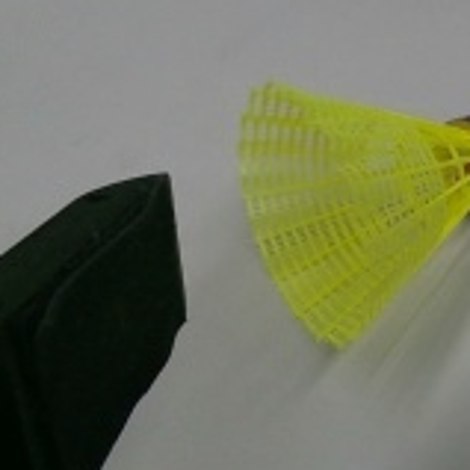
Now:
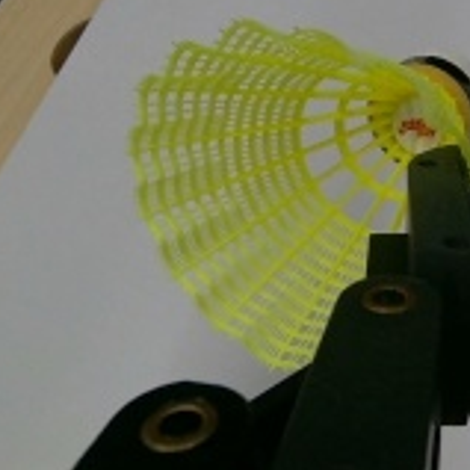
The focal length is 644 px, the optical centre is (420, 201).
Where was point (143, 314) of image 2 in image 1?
[133, 59]
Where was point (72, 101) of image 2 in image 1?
out of view
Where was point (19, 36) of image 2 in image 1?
out of view
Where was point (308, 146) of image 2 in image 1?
moved
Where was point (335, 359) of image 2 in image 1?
on the gripper
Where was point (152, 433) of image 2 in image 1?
on the gripper
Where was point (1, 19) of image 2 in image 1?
out of view
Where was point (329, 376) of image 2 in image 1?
on the gripper
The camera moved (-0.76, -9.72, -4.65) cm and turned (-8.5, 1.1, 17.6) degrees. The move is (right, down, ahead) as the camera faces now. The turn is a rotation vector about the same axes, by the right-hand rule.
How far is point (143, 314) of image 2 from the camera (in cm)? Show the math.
Match in image 1: (133, 59)
Lens distortion: small
Corrected for the turn = (133, 59) rotated by (8.5, -1.1, -17.6) degrees = (62, 56)
Parallax in y = 56 − 314 = -258 px
Pixels from centre = 56 − 201 = -145 px
Depth = (focal length × move down − pixels from centre × move ahead) ÷ parallax = (644 × (-9.72) − (-145) × (-4.65)) ÷ (-258) = (-6259.68 − 674.25) ÷ (-258) = -6933.93 ÷ (-258) = 26.9 cm
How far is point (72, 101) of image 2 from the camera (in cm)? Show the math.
Match in image 1: out of view, so can't triangulate
Estimated depth ≈ 32.3 cm
